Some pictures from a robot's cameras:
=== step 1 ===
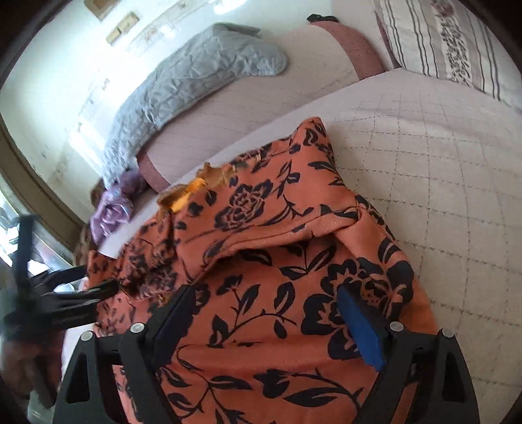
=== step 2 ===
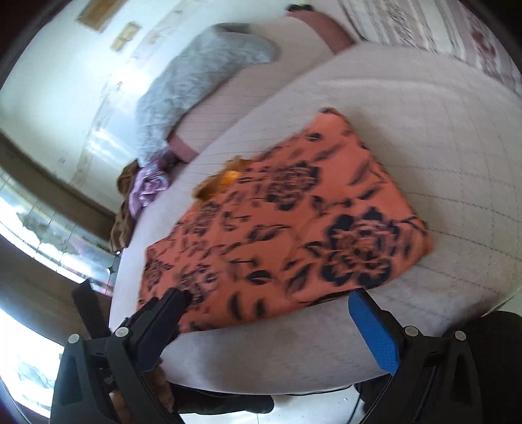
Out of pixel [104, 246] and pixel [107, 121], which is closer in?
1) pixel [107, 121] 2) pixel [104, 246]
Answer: 1) pixel [107, 121]
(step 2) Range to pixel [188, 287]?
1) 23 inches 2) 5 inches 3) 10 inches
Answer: 3) 10 inches
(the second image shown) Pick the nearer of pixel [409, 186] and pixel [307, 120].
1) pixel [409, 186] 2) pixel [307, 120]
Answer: 1) pixel [409, 186]
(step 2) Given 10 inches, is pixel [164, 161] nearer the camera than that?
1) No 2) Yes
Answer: 1) No
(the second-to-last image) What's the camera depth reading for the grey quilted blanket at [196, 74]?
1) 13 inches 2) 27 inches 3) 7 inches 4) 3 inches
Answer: 1) 13 inches
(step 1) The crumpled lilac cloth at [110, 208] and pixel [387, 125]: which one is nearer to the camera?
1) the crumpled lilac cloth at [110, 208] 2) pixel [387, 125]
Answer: 2) pixel [387, 125]
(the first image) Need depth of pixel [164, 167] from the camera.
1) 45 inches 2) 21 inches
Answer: 2) 21 inches
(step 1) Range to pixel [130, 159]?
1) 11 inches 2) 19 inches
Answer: 2) 19 inches
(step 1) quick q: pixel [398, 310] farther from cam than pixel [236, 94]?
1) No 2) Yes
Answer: 1) No
